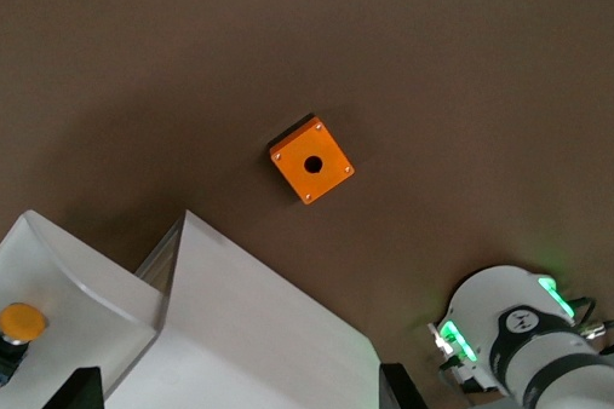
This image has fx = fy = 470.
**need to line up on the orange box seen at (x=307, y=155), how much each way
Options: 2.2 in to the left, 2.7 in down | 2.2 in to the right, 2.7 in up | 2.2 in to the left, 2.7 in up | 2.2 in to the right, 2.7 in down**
2.2 in to the right, 2.7 in up

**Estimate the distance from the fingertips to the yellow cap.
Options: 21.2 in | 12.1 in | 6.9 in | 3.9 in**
12.1 in

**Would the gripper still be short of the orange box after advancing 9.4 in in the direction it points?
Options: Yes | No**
Yes

